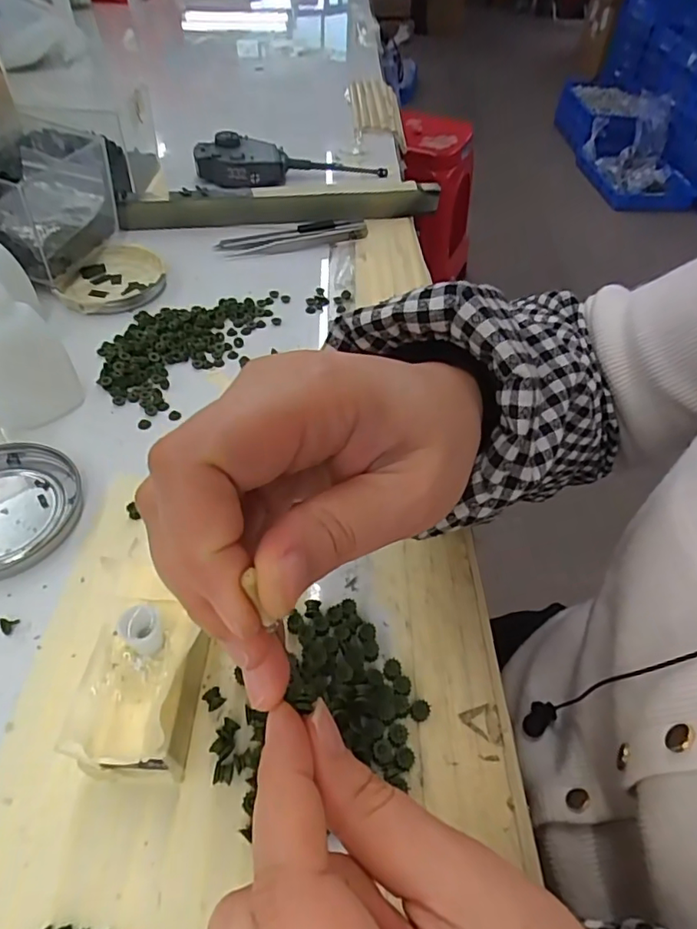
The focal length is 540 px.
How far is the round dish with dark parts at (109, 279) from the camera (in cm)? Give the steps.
Edge pixels: (55, 281), (165, 281)
Physical span ≈ 8.3 cm
Span in pixels = 165 - 55 = 110 px
Depth = focal length · physical span / span in pixels = 540 · 8.3 / 110 = 40.7 cm
